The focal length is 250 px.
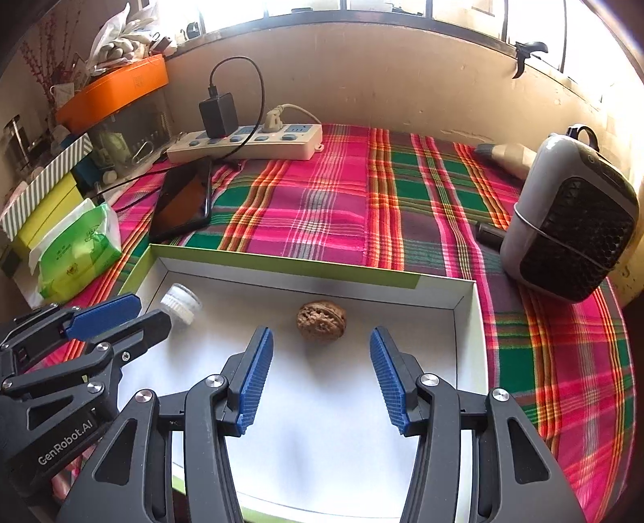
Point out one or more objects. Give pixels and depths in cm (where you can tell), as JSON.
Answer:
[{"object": "brown walnut", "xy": [321, 322], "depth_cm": 13.4}, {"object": "grey fan heater", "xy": [573, 225]}]

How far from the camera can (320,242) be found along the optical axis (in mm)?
205

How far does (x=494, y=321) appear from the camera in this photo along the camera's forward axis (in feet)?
0.496

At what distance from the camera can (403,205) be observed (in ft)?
0.774

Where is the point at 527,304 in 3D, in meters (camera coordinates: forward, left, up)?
(0.155, -0.173, -0.034)

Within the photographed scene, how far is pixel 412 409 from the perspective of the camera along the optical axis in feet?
0.219

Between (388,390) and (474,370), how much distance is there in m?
0.066

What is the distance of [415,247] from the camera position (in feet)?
0.652

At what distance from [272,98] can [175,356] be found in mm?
446

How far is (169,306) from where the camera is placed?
0.140 metres

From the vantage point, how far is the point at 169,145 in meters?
0.417

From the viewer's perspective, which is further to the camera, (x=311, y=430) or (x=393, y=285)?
(x=393, y=285)

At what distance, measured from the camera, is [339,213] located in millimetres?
226

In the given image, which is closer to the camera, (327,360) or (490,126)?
(327,360)

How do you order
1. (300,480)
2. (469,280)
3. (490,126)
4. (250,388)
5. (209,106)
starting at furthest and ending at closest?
1. (490,126)
2. (209,106)
3. (469,280)
4. (300,480)
5. (250,388)

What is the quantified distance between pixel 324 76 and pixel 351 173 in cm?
23.2

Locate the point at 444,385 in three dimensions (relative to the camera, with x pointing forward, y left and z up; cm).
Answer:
(7.1, -4.3, -4.3)

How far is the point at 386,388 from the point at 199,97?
1.856ft
